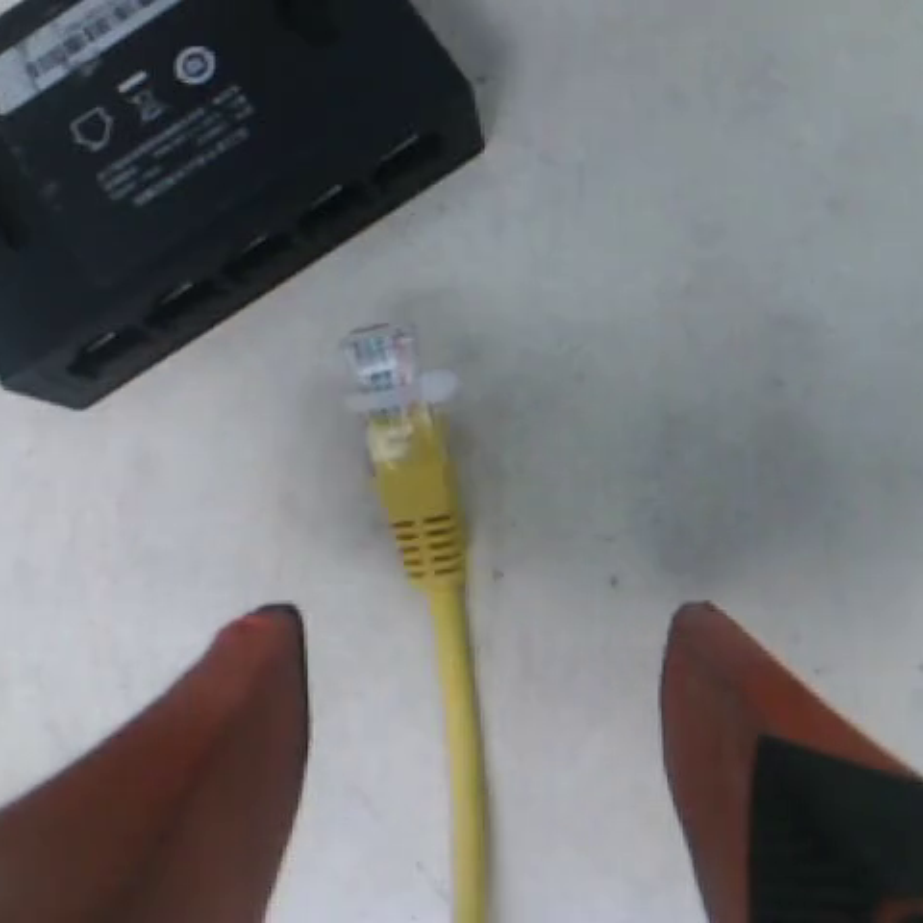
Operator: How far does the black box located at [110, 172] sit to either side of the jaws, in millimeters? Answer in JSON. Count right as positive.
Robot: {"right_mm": -56}
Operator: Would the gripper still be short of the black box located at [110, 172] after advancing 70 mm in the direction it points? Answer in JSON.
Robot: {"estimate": false}
